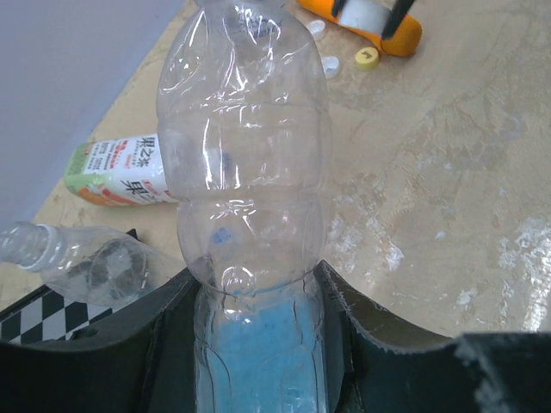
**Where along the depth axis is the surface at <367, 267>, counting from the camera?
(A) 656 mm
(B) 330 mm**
B

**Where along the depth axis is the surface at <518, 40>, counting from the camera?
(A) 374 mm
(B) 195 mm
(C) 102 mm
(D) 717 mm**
A

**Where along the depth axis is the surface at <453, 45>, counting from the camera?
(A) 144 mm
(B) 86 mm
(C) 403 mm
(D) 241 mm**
C

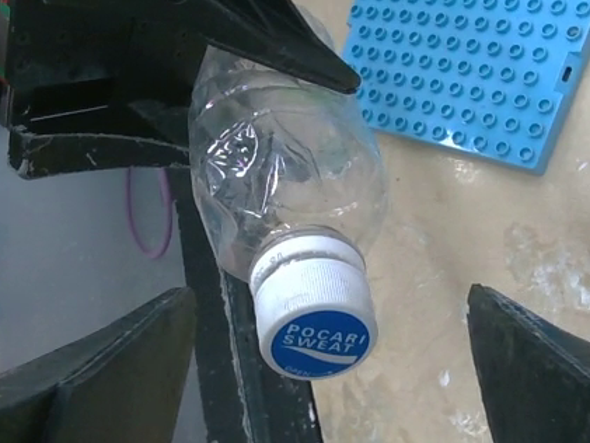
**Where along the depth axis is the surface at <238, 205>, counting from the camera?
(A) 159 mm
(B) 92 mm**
A

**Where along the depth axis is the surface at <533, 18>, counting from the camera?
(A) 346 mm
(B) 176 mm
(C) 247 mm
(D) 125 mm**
A

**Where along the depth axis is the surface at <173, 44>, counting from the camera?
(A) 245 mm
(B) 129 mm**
A

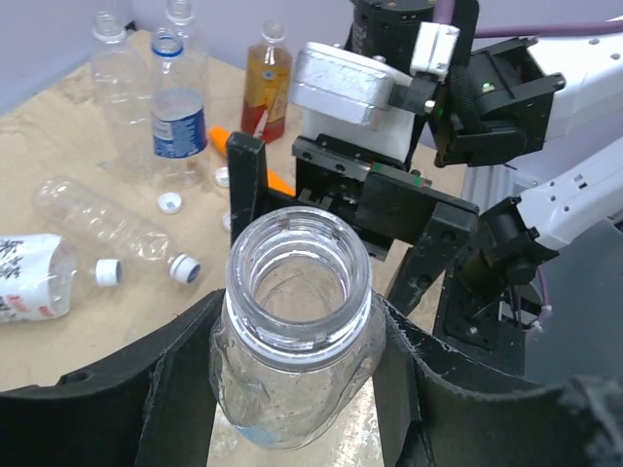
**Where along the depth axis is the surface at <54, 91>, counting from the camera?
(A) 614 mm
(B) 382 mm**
A

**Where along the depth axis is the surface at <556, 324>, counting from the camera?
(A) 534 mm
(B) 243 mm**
A

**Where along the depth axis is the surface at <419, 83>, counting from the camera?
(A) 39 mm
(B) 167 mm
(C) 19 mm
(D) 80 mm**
B

